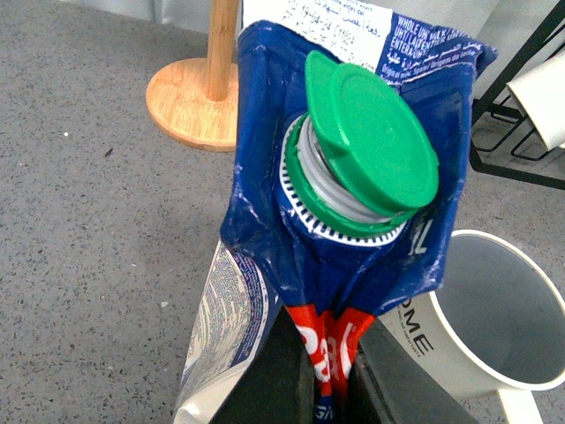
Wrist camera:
### So how far away from us is pixel <91, 338> in this picture, in cm? Just the number.
20.8

### So how far away from us is pixel <190, 124> in this picture, in cm? Just the number.
31.7

### So how far away from us is pixel <279, 136> in this picture, in cm? Just the number.
7.6

### So how far away from us is pixel <416, 202> in this picture, in cm? Just the number.
6.4

### So how far away from us is pixel <350, 327> in this picture, in cm? Just the number.
7.1

### So how far away from us is pixel <500, 172> in this picture, in cm? Just the number.
40.4

### How far would I have to move to get from pixel <91, 338> to pixel <279, 136> in a straight line, in cm? Just the number.
19.5

### How far is pixel <533, 92> from where the picture was taken, in cm? Just the number.
33.6

